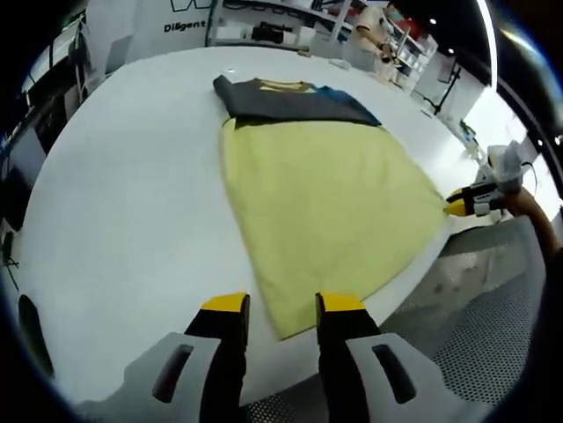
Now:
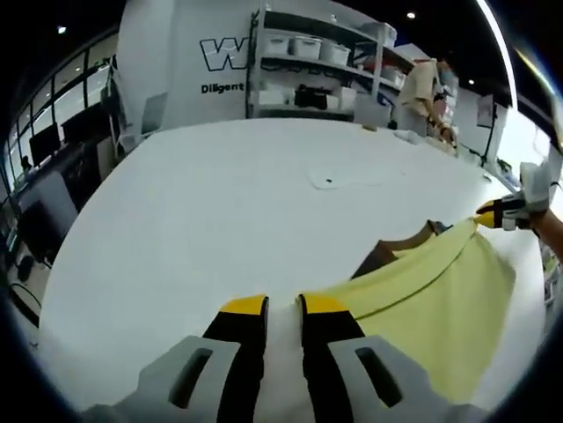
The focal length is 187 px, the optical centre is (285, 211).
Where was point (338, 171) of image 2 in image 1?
[243, 66]
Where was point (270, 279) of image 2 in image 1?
[179, 93]
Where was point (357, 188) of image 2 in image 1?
[249, 71]
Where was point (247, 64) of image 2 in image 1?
[211, 4]
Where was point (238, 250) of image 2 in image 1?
[169, 89]
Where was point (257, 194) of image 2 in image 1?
[186, 75]
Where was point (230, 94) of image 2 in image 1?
[191, 31]
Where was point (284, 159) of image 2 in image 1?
[210, 63]
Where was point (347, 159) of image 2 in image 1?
[256, 63]
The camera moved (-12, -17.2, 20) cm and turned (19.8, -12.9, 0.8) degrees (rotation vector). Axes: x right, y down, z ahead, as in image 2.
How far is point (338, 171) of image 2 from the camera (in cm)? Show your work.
Match in image 1: (243, 66)
Lens distortion: too large to triangulate
Depth by eye ≈ 34.5 cm
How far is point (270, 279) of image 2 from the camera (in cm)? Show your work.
Match in image 1: (179, 93)
Lens distortion: too large to triangulate
Depth by eye ≈ 15.6 cm
